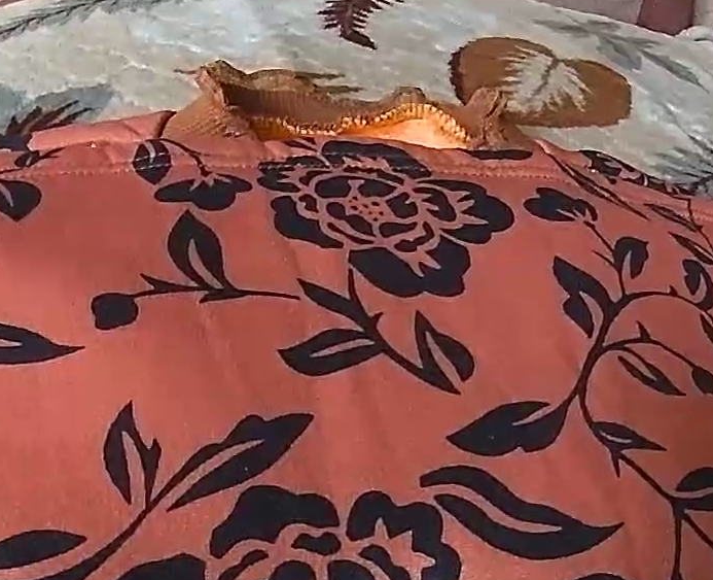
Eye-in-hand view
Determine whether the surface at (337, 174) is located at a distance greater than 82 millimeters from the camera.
yes

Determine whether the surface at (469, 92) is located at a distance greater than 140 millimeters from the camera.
yes

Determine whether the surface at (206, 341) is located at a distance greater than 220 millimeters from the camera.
no

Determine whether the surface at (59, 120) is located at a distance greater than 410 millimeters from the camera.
no

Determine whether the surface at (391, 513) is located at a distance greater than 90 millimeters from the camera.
yes

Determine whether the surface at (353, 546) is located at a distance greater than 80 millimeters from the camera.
yes

